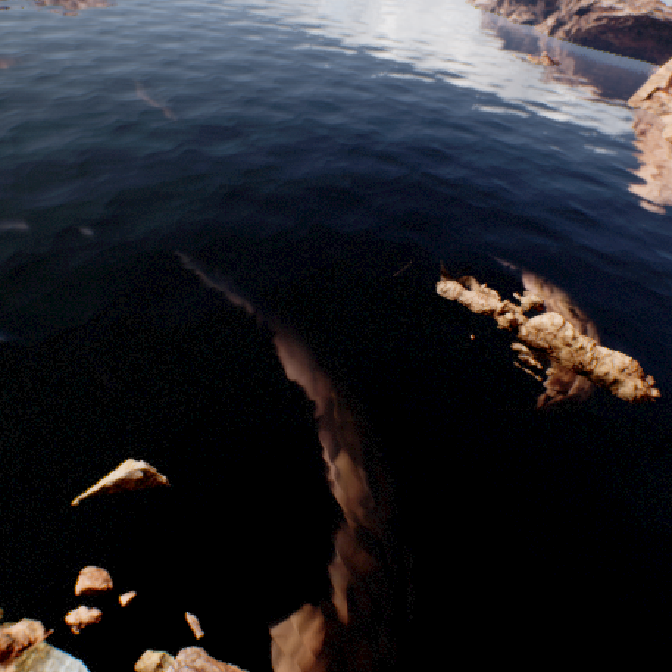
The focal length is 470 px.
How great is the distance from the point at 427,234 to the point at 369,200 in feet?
25.8

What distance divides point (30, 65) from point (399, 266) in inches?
2546

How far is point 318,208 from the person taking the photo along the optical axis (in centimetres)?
4741

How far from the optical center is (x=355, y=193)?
5077cm

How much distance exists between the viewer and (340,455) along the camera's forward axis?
28.1 m

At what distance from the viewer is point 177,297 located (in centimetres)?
3525

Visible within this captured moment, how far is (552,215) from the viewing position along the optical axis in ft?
176

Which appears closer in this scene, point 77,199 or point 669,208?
point 77,199

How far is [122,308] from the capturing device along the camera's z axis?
33658 mm

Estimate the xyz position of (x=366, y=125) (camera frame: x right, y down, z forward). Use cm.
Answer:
(446, -3088, 6595)

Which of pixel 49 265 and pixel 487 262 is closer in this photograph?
pixel 49 265

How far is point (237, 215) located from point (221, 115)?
25687 mm

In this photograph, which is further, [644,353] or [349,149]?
[349,149]

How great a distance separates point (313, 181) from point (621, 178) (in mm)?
45212

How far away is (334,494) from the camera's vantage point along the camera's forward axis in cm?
2634

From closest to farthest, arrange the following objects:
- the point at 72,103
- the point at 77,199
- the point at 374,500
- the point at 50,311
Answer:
the point at 374,500 → the point at 50,311 → the point at 77,199 → the point at 72,103

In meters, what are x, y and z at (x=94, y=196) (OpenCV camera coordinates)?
(-22.86, -13.33, 43.24)

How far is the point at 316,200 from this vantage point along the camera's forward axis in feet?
159

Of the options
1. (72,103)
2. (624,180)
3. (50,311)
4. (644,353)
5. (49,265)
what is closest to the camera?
(50,311)

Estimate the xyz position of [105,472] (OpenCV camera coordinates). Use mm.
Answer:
(-12068, 6993, 25357)

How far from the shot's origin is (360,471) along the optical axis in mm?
27543

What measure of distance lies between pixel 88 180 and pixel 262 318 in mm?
25779

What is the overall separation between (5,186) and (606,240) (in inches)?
2412
